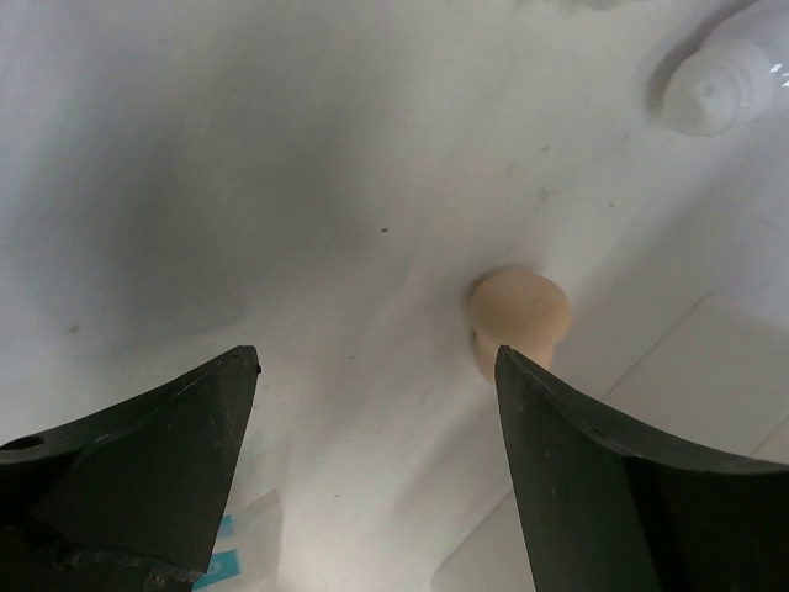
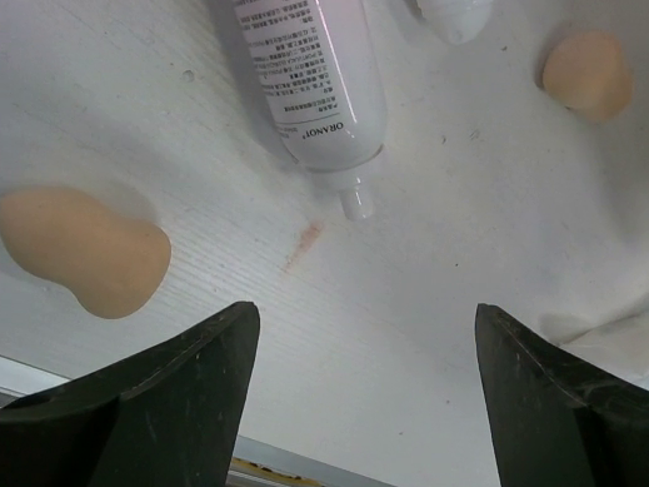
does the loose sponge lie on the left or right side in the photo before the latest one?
right

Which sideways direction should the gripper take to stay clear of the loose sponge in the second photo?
right

